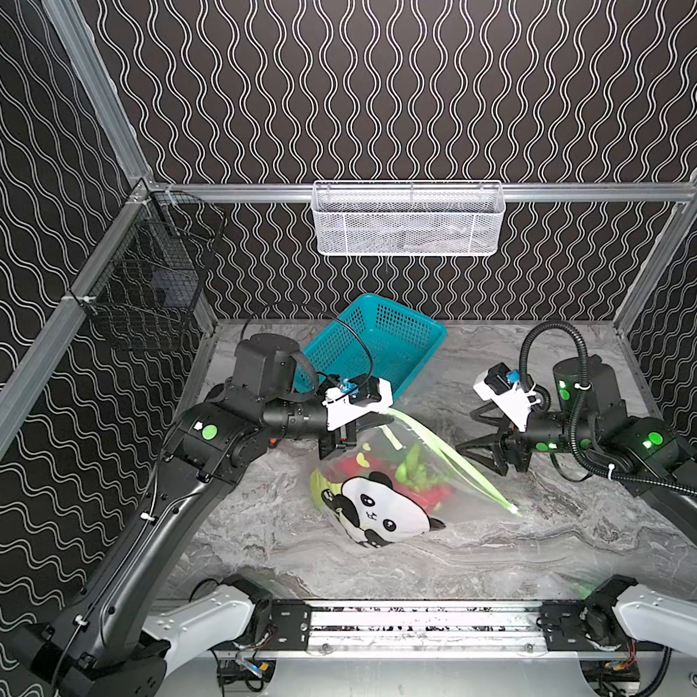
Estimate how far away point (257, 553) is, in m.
0.846
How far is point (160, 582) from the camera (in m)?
0.423
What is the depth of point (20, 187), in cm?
63.5
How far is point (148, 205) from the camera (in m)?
0.910
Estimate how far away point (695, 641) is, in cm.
52.9
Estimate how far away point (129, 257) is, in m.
0.928
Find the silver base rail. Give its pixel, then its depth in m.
(298, 629), 0.755 m
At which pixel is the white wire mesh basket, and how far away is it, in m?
(409, 218), 1.043 m
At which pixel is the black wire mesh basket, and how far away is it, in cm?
(142, 293), 95.5 cm
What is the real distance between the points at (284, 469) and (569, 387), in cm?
65.4
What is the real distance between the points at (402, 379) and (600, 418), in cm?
53.3
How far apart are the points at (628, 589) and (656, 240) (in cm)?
81.8
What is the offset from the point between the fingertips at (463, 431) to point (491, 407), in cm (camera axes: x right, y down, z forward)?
4.2, -3.9, -0.6
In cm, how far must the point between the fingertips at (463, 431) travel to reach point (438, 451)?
7.1
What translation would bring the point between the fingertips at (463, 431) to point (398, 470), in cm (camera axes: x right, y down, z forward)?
-10.1, 5.7, -1.6
